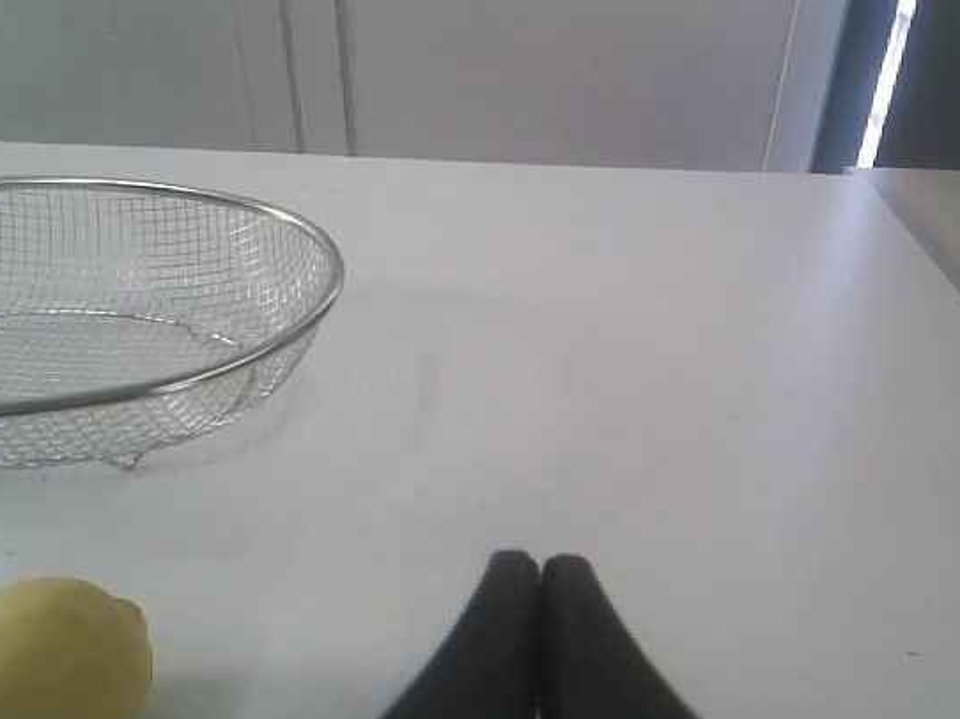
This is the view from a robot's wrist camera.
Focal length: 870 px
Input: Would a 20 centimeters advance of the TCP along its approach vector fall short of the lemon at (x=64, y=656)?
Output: no
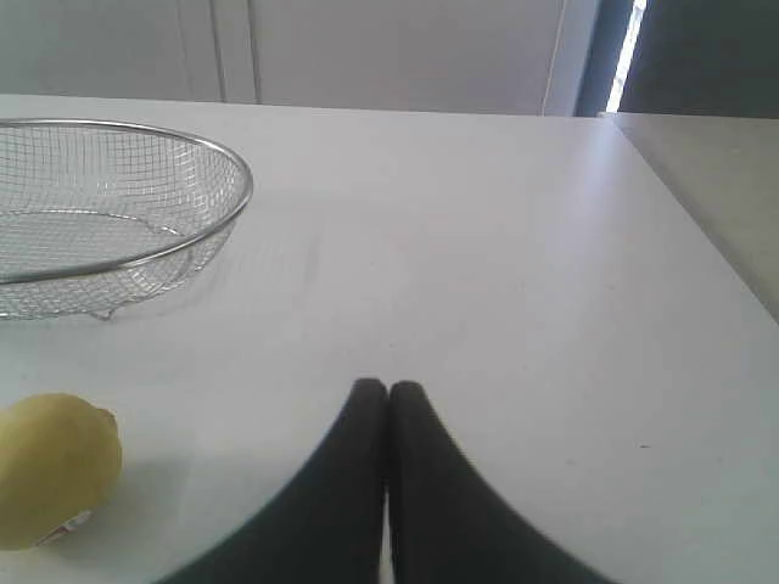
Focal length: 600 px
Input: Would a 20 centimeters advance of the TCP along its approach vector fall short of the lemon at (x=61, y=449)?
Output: no
